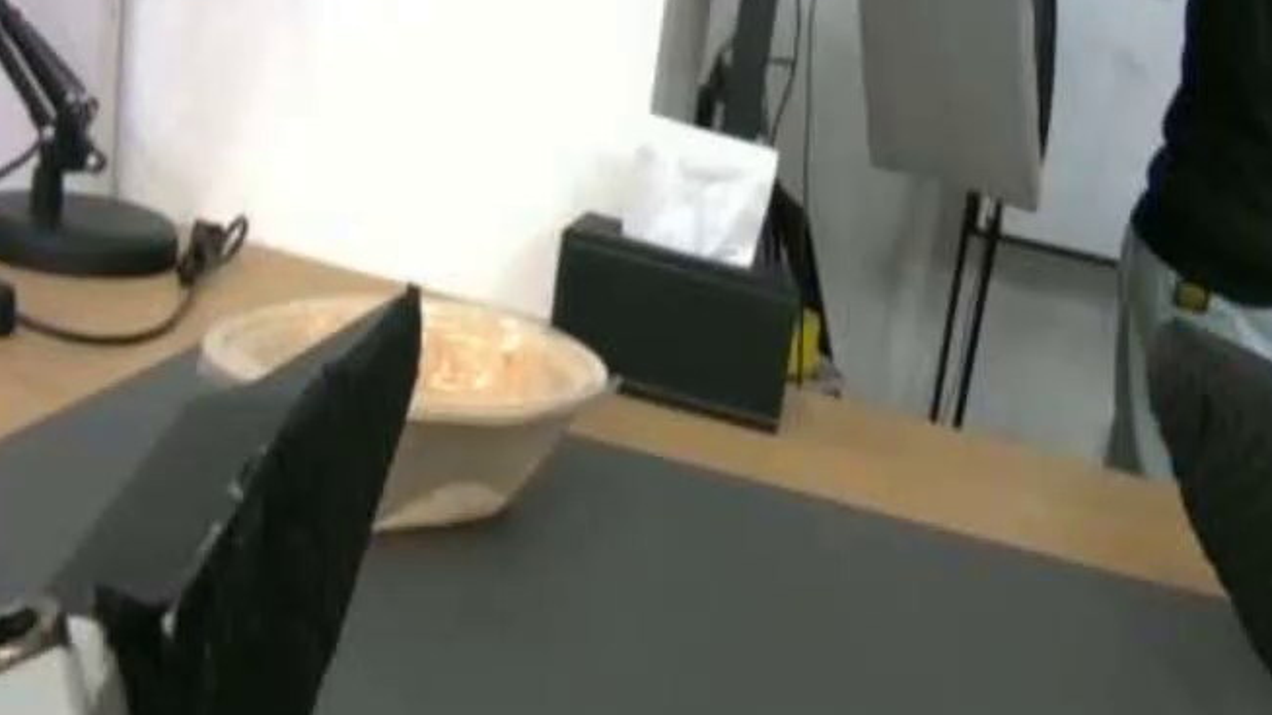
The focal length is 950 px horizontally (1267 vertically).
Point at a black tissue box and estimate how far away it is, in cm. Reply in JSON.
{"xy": [693, 335], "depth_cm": 76.8}
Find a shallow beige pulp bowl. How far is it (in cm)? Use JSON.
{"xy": [479, 457], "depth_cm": 47.4}
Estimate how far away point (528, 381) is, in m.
0.56
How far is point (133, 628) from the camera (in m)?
0.07
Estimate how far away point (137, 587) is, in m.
0.08
